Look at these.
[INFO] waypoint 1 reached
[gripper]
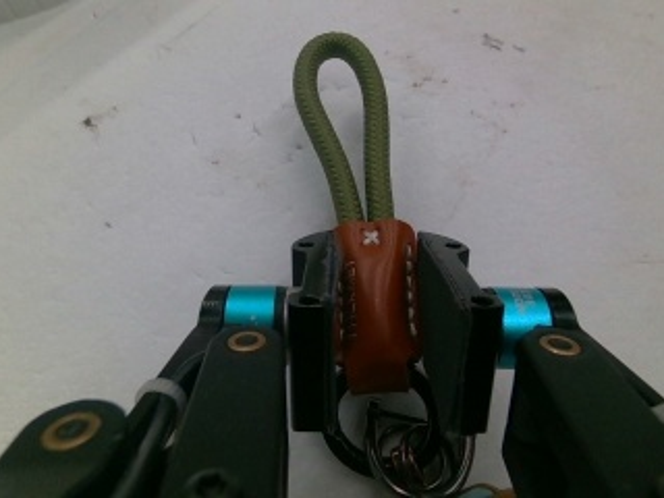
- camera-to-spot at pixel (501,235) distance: 12.9 centimeters.
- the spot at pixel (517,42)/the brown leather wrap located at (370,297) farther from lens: The spot at pixel (517,42).
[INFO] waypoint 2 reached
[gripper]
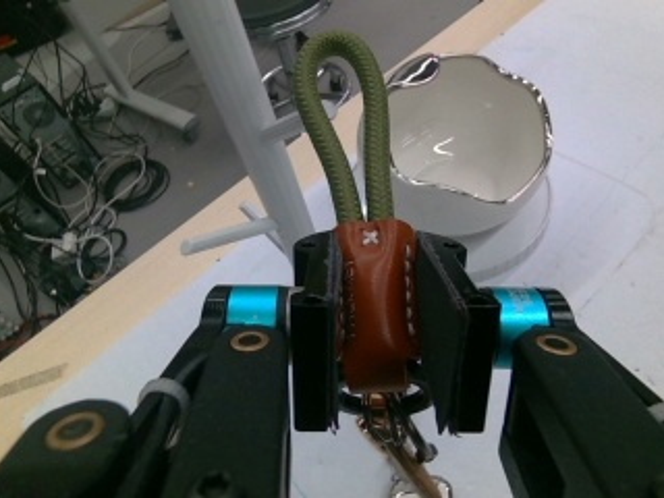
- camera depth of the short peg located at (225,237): 20.0 centimeters.
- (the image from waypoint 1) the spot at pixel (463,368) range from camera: 7.3 centimeters.
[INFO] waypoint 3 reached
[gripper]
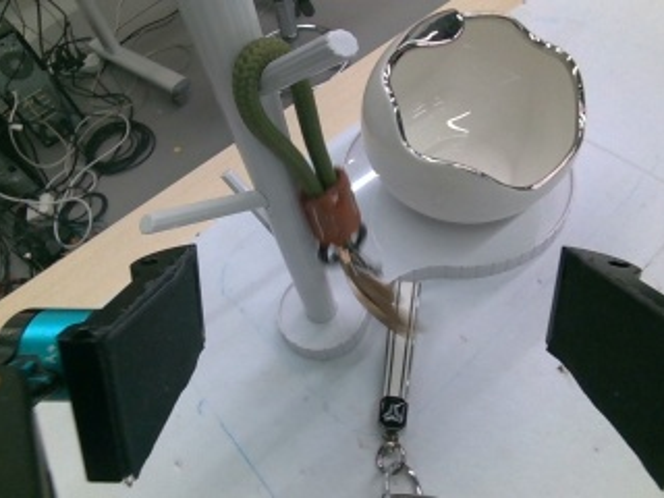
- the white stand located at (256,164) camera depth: 16.4 centimeters.
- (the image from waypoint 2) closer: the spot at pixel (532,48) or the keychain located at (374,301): The keychain located at (374,301).
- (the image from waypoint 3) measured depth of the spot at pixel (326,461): 25.2 centimeters.
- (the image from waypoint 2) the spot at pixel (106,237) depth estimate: 135.3 centimeters.
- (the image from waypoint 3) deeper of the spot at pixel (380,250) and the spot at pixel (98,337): The spot at pixel (380,250).
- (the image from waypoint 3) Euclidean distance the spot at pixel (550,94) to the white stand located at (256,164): 21.4 centimeters.
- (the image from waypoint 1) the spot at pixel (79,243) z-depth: 13.4 centimeters.
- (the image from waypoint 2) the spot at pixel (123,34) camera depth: 213.8 centimeters.
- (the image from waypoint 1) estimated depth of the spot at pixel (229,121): 15.2 centimeters.
